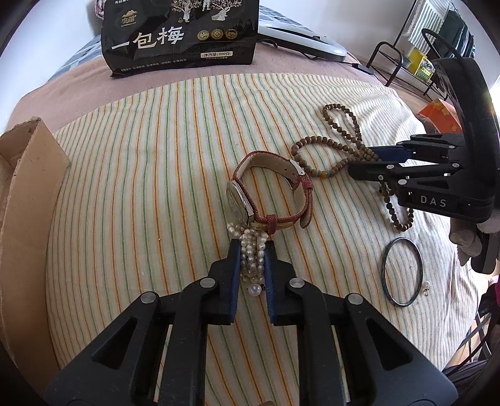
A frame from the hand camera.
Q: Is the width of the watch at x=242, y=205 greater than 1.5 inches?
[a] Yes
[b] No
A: [a]
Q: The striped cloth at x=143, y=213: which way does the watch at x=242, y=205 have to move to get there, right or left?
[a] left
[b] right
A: [a]
